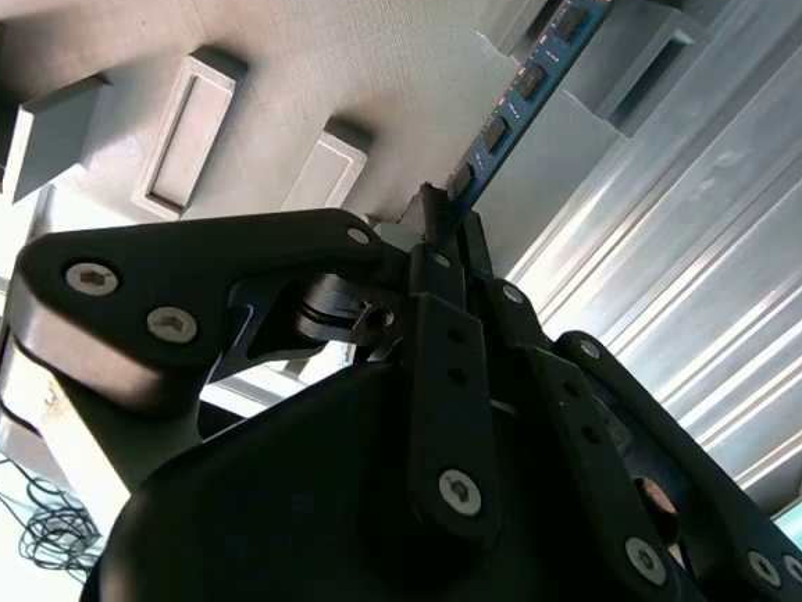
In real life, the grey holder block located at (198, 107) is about 6.0 centimeters long.
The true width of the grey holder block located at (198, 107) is 1.7 centimeters.
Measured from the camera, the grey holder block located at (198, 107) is 17.7 centimeters away.
